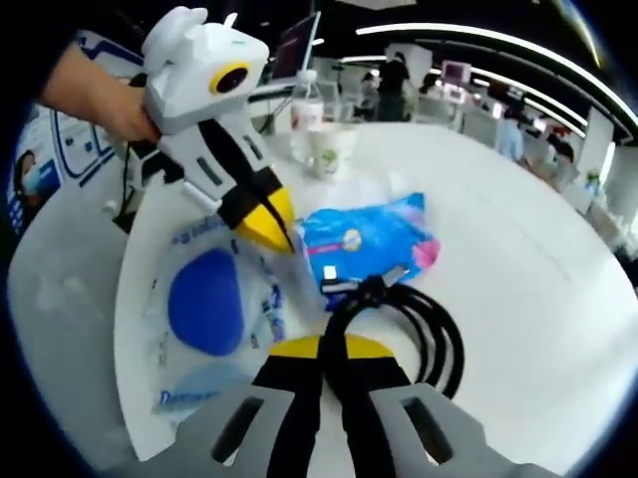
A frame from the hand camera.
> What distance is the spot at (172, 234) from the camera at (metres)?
0.229 metres
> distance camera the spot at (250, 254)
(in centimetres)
19.9 centimetres
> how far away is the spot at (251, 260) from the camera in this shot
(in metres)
0.194 metres
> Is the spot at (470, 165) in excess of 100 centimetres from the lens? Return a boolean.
false
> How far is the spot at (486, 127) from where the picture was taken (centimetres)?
128.7 centimetres
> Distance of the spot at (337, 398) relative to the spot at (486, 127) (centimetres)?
215.9 centimetres
